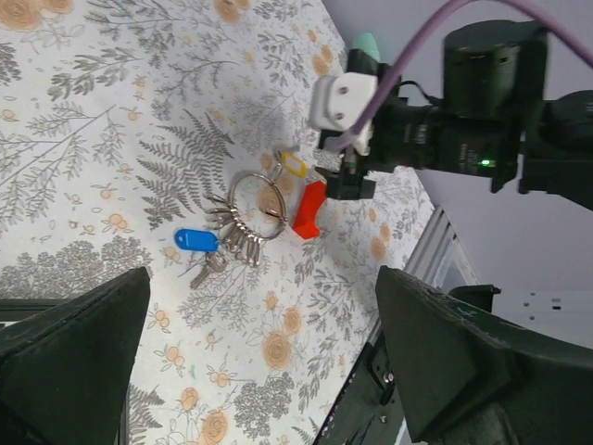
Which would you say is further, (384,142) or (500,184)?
(384,142)

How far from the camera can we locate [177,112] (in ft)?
1.392

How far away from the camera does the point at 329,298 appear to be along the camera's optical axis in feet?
1.718

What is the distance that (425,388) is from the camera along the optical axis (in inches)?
4.17

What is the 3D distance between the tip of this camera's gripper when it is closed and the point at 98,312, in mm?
62

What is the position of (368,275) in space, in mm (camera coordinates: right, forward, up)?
(105, 598, -79)

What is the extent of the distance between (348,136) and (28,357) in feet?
0.920

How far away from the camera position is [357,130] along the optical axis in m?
0.314

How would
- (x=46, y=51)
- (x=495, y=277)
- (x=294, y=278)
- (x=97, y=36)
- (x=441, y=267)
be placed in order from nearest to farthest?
(x=46, y=51) < (x=97, y=36) < (x=294, y=278) < (x=441, y=267) < (x=495, y=277)

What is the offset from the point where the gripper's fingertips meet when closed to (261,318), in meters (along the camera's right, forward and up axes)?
(-0.027, 0.289, -0.086)

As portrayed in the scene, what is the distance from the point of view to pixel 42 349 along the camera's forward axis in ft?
0.246

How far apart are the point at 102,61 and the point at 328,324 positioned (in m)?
0.391

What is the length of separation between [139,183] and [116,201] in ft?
0.103

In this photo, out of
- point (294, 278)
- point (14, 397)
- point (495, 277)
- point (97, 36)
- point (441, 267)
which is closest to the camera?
point (14, 397)

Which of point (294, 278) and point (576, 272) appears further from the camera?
point (576, 272)

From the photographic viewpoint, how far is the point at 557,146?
0.304 meters

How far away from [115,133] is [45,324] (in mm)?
325

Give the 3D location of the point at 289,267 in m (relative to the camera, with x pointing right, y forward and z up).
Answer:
(-0.009, 0.486, -0.055)

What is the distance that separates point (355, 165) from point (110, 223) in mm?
229

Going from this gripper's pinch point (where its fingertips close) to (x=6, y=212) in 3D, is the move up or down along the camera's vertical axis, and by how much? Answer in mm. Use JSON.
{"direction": "up", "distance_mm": 28}

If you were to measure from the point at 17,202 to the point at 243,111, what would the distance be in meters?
0.279

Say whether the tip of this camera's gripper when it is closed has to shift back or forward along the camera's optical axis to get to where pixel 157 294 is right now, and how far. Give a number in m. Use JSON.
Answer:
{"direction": "forward", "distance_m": 0.209}

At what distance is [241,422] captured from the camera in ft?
1.276

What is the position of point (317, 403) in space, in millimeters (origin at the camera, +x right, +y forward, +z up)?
(24, 465, -212)

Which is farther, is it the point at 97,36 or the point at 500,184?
the point at 97,36

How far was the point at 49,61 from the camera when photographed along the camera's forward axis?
33.8cm

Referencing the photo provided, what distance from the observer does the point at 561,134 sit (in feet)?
0.998
